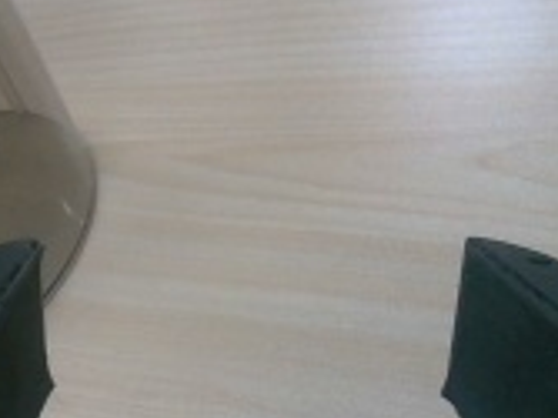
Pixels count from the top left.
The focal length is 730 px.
(1) Quick check: how far is the surface at (125, 252) from the surface at (38, 21), in centimetres? Number only.
Solution: 17.1
(2) Which sits closer to the camera, the surface at (38, 21) or the surface at (125, 252), in this frame?
Solution: surface at (125, 252)
(3) What distance is there between the surface at (402, 372) and the surface at (222, 252), in centimetres? Number only.
Solution: 6.7
(4) please estimate depth for the surface at (402, 372)
I need it in centimetres. Number only.
Solution: 18.4
(5) Camera-to-surface at (389, 366) range, in centimetres? Number only.
Solution: 18.6
